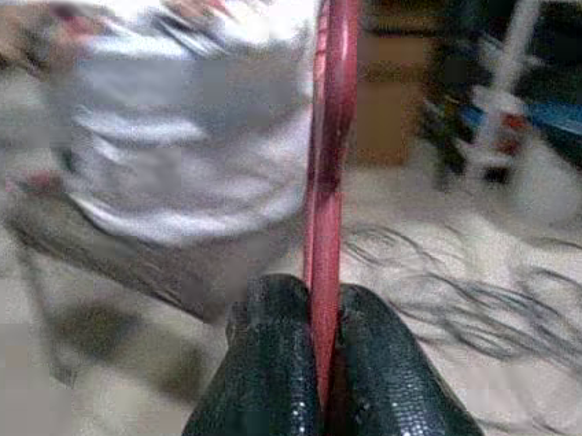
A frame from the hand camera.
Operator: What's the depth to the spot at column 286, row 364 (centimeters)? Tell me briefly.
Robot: In this image, the depth of the spot at column 286, row 364 is roughly 6.6cm.
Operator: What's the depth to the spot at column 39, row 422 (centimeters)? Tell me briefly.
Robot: In this image, the depth of the spot at column 39, row 422 is roughly 91.3cm.
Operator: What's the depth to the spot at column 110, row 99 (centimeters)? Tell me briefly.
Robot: In this image, the depth of the spot at column 110, row 99 is roughly 62.3cm.
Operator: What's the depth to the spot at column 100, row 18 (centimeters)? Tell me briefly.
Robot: In this image, the depth of the spot at column 100, row 18 is roughly 60.0cm.
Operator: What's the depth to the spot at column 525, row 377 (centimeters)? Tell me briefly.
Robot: In this image, the depth of the spot at column 525, row 377 is roughly 105.5cm.
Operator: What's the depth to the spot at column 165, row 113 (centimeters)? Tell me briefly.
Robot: In this image, the depth of the spot at column 165, row 113 is roughly 62.9cm.
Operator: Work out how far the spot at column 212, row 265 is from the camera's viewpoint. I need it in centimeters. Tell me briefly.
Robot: Seen from the camera, the spot at column 212, row 265 lies at a depth of 69.3cm.
